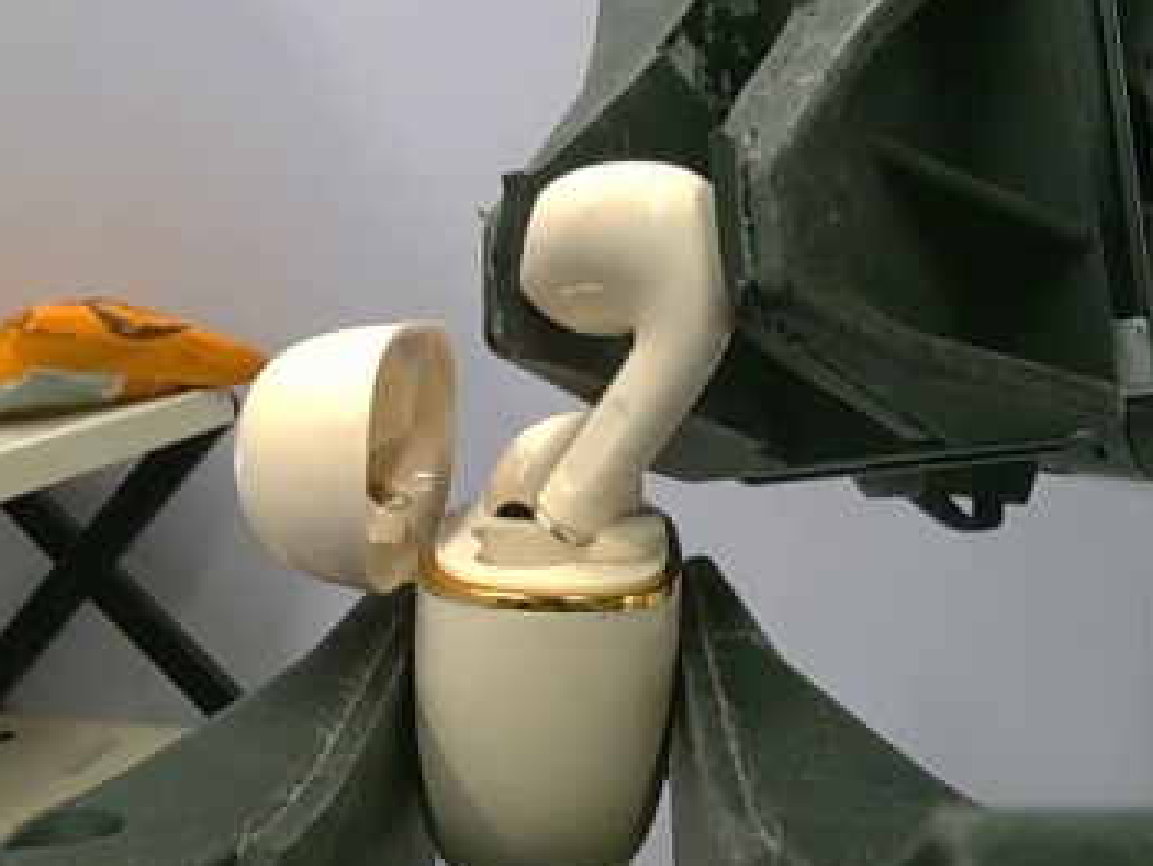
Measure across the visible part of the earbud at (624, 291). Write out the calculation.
Physical span ≈ 2.5 cm
Endpoints: (616, 166), (638, 481)
Apparent span = √((638 − 616)² + (481 − 166)²) = 316 px
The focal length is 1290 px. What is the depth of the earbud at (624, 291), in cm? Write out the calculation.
Depth = focal length × physical span / apparent span = 1290 × 2.5 / 316 = 10.2 cm
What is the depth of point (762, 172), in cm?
10.0
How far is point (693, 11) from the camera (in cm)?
16.4
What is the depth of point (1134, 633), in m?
0.764
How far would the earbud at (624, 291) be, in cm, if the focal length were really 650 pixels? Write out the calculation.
Depth = focal length × physical span / apparent span = 650 × 2.5 / 316 = 5.1 cm
